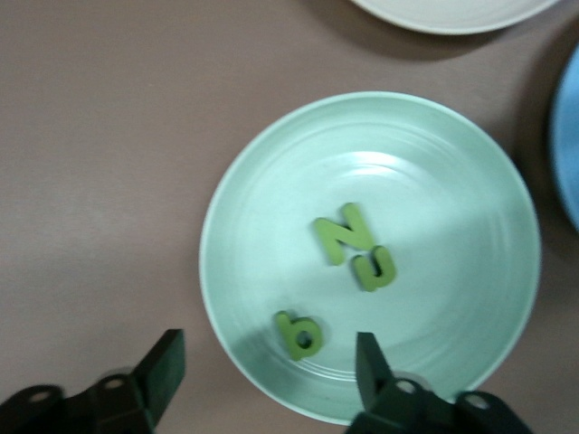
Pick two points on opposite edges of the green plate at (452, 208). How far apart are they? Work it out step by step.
Actual span ~ 19.6 cm
Edge pixels: (202, 294), (535, 213)
Span in pixels = sqrt((535 - 202)**2 + (294 - 213)**2) = 343 px
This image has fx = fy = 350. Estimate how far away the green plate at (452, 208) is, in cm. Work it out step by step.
Depth = focal length * actual span / span in pixels = 350 * 19.6 / 343 = 20.0 cm
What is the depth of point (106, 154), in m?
0.218
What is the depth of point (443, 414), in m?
0.103
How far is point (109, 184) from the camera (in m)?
0.220
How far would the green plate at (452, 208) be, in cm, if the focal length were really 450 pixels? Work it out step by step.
Depth = focal length * actual span / span in pixels = 450 * 19.6 / 343 = 25.7 cm
